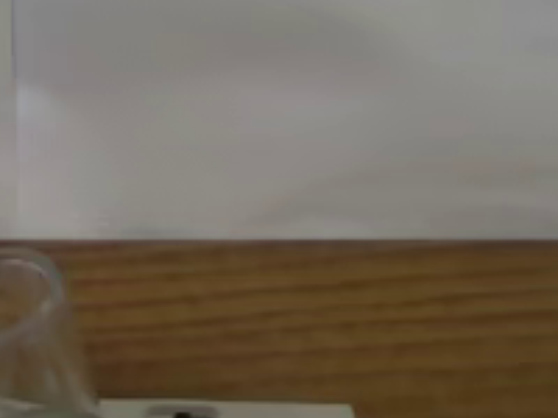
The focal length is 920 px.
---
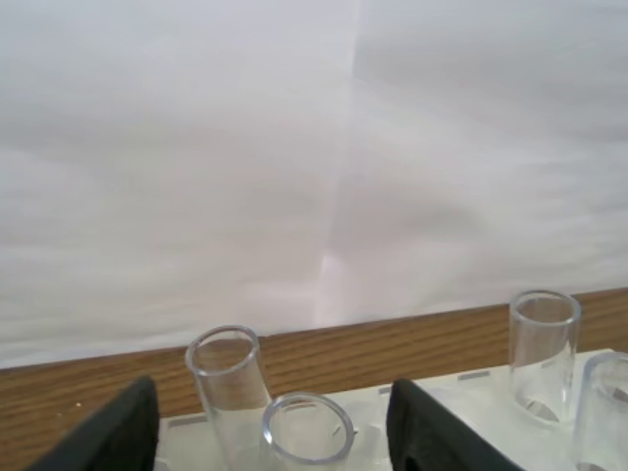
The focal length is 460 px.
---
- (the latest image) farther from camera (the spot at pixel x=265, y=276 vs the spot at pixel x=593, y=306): The spot at pixel x=593, y=306.
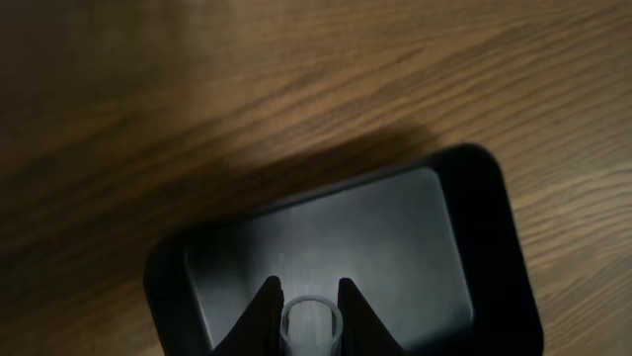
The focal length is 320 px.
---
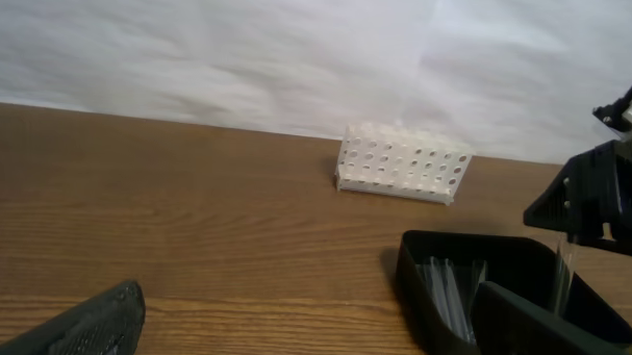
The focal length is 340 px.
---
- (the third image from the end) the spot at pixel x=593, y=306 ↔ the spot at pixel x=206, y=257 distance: 30.8 cm.
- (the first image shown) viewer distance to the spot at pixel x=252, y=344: 28.2 cm.
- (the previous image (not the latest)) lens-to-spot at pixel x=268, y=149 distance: 18.7 cm.
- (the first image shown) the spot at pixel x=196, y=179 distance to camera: 30.0 cm.
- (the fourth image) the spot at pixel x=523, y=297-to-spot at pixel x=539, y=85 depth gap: 29.3 cm.
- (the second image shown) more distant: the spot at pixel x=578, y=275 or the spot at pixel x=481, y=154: The spot at pixel x=578, y=275.
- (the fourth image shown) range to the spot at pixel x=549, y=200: 31.0 cm.
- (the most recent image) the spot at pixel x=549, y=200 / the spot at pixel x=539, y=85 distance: 46.8 cm.
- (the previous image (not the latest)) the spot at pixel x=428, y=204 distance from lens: 20.7 cm.
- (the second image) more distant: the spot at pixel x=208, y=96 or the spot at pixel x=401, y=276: The spot at pixel x=401, y=276.
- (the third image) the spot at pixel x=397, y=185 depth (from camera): 20.3 cm.
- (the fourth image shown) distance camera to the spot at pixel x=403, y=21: 57.3 cm.
